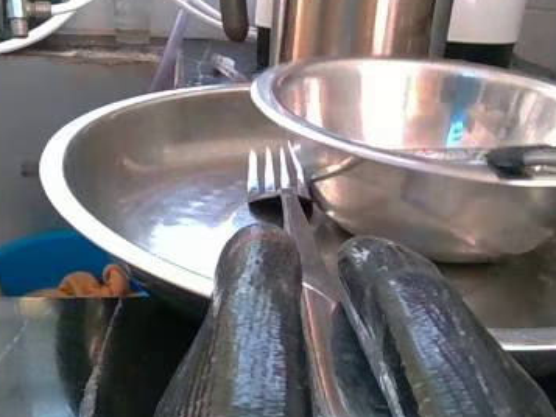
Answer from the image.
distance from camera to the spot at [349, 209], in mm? 191 mm.
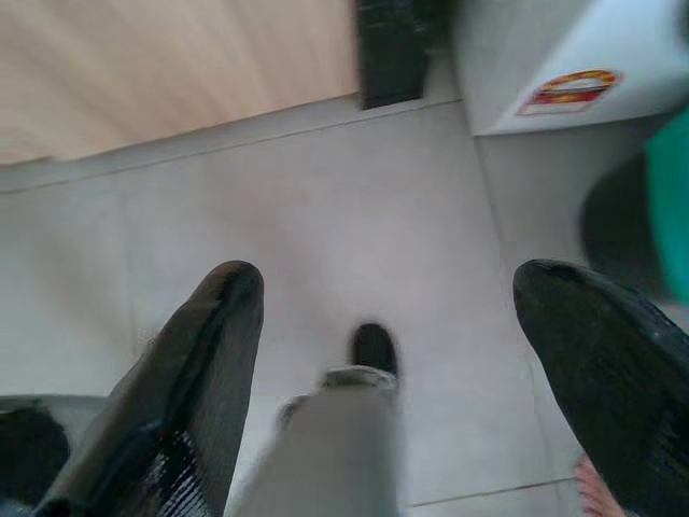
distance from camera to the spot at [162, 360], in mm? 64 mm.
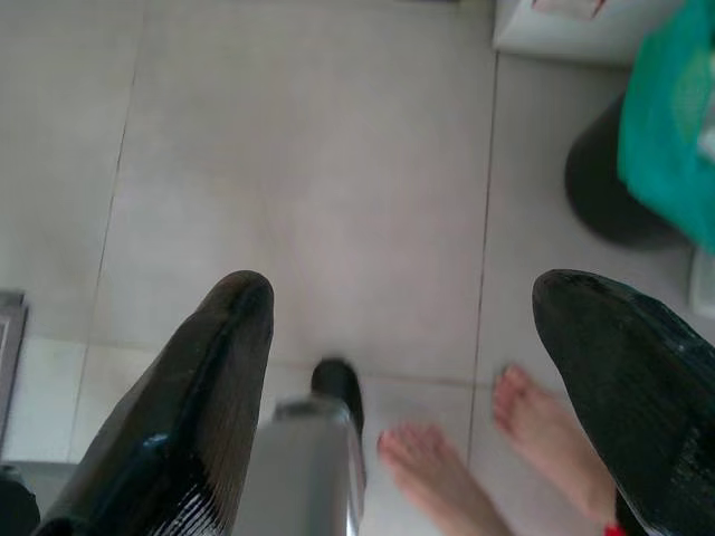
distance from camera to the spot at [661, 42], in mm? 426 mm.
